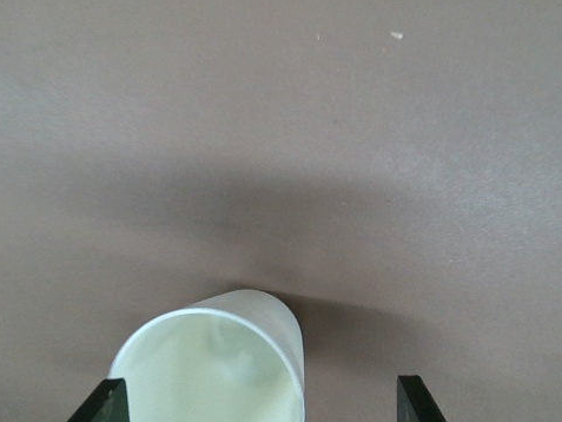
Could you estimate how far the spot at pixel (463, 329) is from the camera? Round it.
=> Roughly 22 cm
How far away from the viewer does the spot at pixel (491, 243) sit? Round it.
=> Roughly 22 cm
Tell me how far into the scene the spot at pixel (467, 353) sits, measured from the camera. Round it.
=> Roughly 22 cm
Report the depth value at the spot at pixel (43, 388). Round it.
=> Roughly 27 cm
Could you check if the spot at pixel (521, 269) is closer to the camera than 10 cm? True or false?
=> False
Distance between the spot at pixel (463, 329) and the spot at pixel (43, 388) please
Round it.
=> Roughly 24 cm
